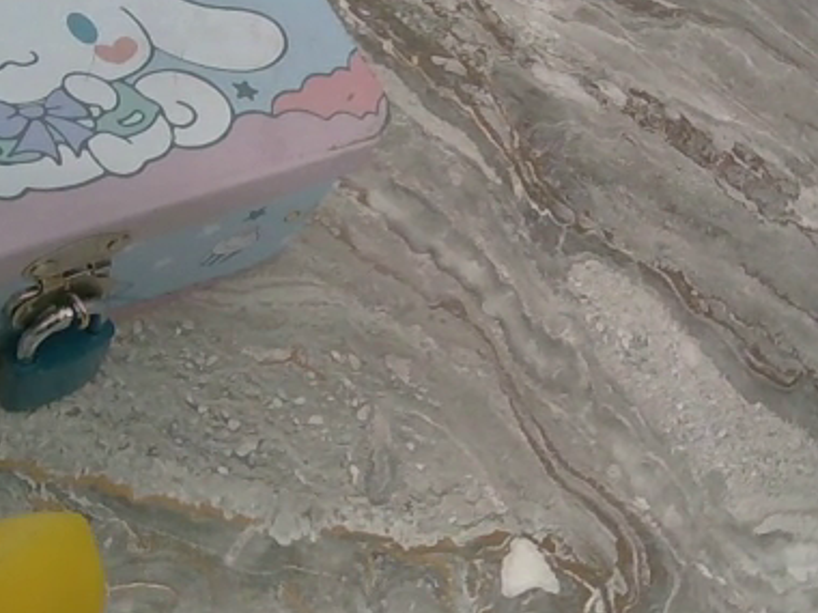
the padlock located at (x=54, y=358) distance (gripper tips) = 14.9 cm
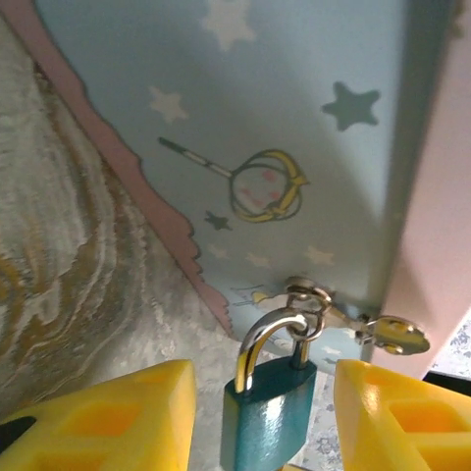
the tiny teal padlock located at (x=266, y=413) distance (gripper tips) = 0.8 cm
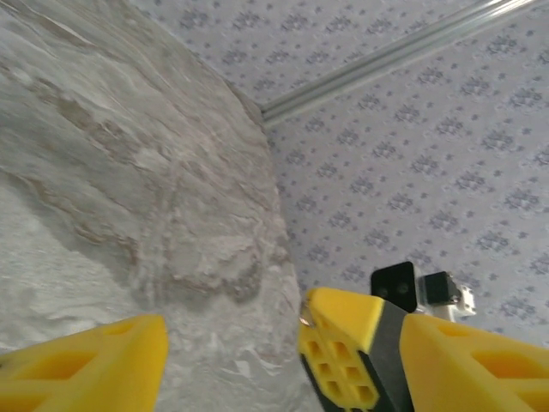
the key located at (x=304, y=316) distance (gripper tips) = 9.7 cm
